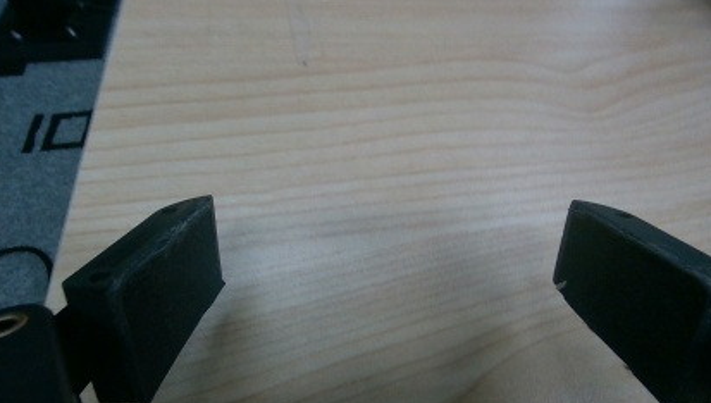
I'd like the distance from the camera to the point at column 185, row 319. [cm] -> Depth: 7.5cm.
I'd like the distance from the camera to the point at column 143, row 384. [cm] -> Depth: 6.3cm.
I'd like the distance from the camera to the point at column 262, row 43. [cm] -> Depth: 16.7cm.
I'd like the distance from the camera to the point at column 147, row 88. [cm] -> Depth: 14.8cm.
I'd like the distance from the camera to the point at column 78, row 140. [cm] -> Depth: 101.0cm.
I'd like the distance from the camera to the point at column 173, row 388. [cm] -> Depth: 9.3cm.
